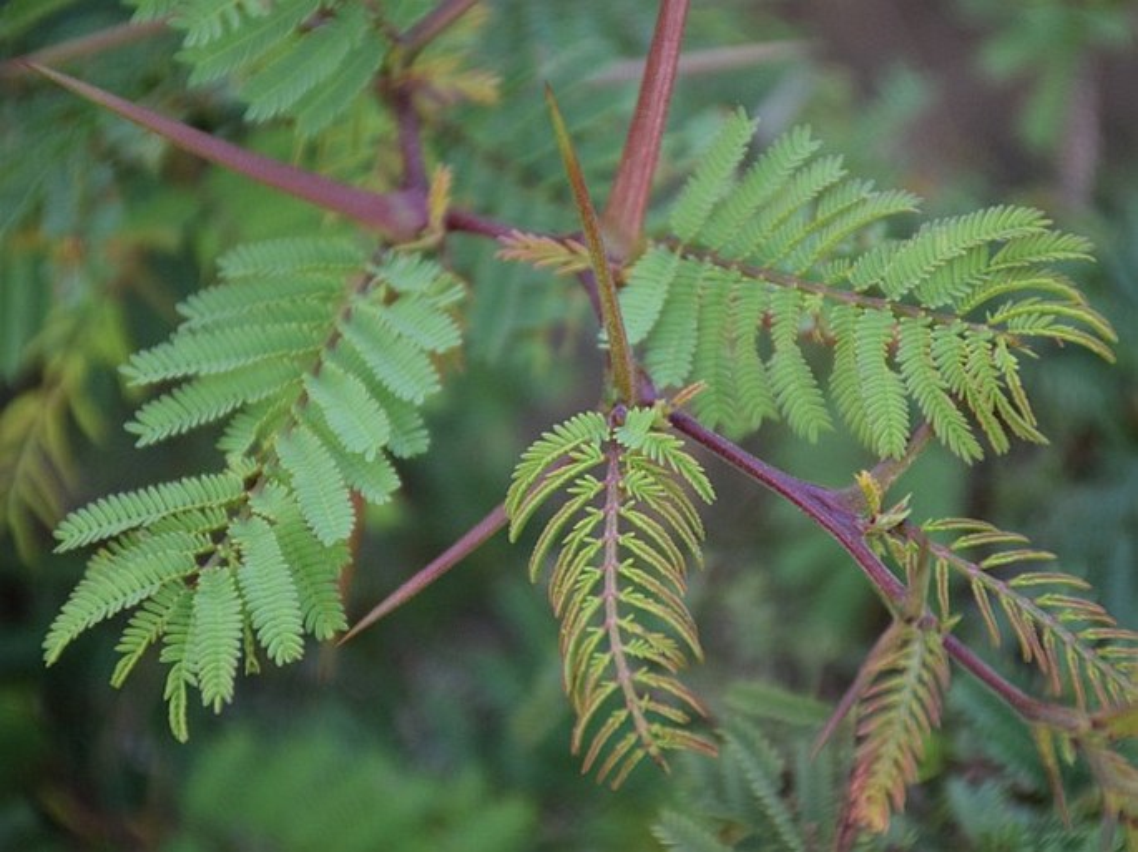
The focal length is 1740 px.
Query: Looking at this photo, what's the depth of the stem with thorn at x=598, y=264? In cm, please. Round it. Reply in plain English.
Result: The camera is 17 cm from the stem with thorn at x=598, y=264.
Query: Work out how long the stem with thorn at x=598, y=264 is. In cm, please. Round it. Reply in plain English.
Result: 3 cm end to end.
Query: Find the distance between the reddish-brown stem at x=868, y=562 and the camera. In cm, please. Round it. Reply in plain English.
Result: 17 cm.
